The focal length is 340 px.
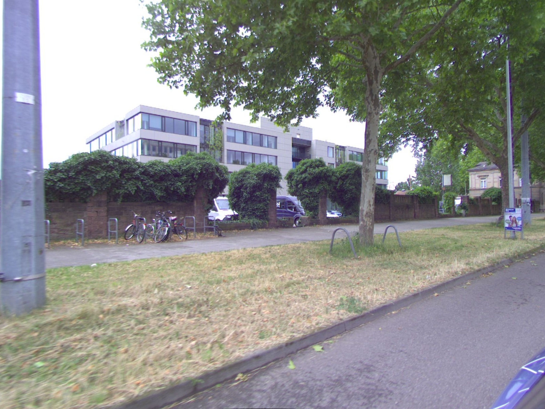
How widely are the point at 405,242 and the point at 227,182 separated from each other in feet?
37.1

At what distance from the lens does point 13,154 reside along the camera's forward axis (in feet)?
13.9

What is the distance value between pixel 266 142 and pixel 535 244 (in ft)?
188

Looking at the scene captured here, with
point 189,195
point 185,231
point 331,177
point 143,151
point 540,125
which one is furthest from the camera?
point 143,151

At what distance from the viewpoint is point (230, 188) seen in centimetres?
1973

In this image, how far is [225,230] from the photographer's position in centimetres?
1728

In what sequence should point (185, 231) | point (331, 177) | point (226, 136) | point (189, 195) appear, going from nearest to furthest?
point (185, 231) → point (189, 195) → point (331, 177) → point (226, 136)

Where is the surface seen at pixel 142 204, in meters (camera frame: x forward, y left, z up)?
(14.49, 5.63, 0.00)

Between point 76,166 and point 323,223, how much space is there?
1500 centimetres

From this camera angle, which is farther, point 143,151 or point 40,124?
point 143,151

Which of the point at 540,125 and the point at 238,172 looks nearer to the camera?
the point at 238,172

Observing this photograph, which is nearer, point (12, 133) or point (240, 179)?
point (12, 133)

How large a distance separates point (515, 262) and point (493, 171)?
3205 inches

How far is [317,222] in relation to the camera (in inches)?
874

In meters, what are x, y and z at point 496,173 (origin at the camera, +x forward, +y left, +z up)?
(77.04, -49.78, 6.56)

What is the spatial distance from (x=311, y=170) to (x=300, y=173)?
850 millimetres

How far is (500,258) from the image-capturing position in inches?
338

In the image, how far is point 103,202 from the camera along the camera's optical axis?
1332cm

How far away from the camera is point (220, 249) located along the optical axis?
10.7 meters

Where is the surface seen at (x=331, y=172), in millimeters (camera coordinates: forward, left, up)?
(23017, -4012, 2069)

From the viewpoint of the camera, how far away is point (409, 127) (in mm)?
26570

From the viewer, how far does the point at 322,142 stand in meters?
77.2

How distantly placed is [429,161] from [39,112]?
71.7 meters
